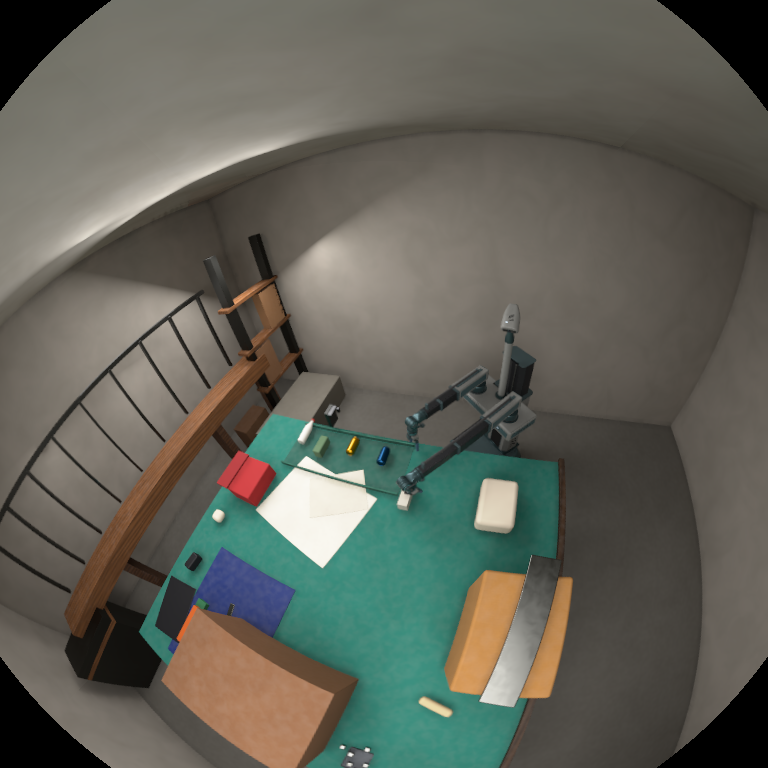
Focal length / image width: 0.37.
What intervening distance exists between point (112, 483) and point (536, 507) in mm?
3516

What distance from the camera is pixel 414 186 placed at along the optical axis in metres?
1.81

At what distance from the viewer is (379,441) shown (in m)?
2.00

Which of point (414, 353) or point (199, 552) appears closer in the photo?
point (199, 552)

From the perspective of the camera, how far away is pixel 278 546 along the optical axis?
147.0cm

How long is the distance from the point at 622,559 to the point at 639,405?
5.573 feet

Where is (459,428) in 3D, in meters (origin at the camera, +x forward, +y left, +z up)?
(2.884, -0.793, -0.467)

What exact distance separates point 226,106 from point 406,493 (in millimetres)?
1898

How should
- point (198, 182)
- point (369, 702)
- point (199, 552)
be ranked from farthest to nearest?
point (199, 552), point (198, 182), point (369, 702)

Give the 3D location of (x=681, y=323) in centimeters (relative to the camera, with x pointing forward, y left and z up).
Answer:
(153.2, -274.0, 55.7)

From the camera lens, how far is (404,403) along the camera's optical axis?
328.6 centimetres

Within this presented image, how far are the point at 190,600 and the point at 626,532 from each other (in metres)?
3.42

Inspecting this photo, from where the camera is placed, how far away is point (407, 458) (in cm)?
185.5

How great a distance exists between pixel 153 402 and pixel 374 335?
2.44 metres

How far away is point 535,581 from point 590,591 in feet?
5.15

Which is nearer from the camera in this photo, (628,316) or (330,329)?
(628,316)

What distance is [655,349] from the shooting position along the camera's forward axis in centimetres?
181.9

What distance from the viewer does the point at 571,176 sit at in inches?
51.88

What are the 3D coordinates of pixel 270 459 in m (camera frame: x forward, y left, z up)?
(2.003, 0.869, -0.578)

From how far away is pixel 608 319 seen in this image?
1898 millimetres

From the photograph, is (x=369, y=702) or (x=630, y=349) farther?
(x=630, y=349)

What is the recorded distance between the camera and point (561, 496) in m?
1.40

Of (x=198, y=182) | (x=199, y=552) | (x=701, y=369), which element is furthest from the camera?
(x=701, y=369)
